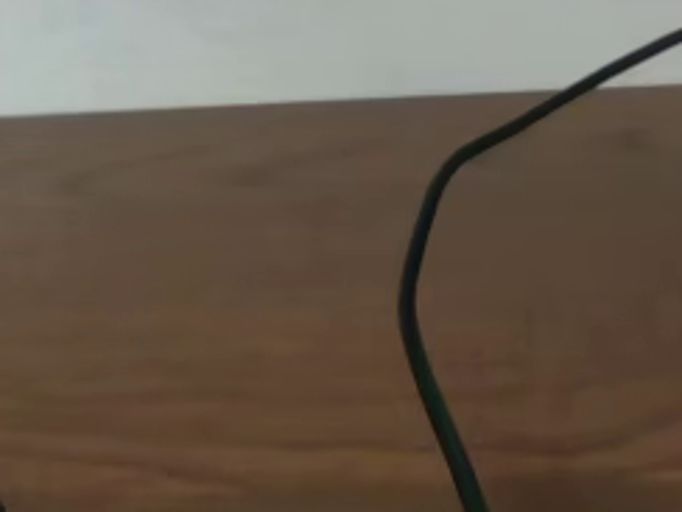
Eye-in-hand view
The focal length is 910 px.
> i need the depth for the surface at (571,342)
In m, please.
It's roughly 0.378m from the lens.
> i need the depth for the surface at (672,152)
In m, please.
It's roughly 0.513m from the lens.
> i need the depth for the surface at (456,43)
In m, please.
It's roughly 0.603m from the lens.
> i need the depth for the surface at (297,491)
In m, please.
It's roughly 0.328m from the lens.
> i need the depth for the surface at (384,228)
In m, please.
It's roughly 0.477m from the lens.
